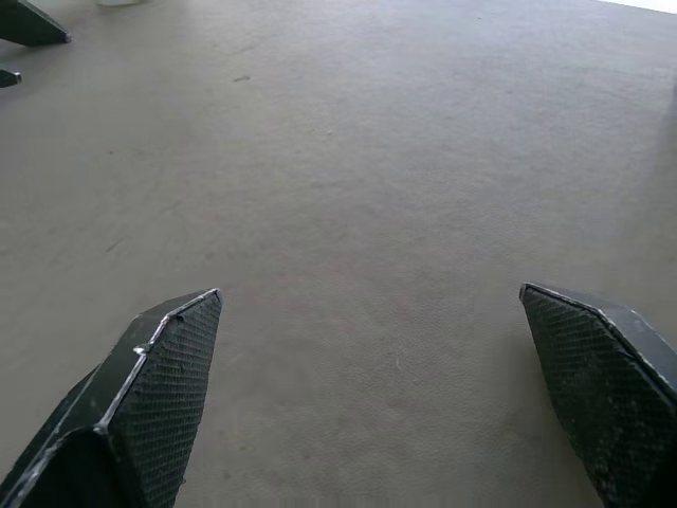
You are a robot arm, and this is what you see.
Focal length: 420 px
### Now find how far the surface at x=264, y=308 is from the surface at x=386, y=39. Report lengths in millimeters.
Approximately 179 mm.

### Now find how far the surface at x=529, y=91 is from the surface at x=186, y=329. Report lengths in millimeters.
Approximately 168 mm.

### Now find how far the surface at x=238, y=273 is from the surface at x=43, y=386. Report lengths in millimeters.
Approximately 58 mm.

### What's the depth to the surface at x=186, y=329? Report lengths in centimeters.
8.2 cm or so.

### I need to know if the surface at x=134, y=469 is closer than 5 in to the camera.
yep

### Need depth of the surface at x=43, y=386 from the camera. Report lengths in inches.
Maybe 4.2 in.

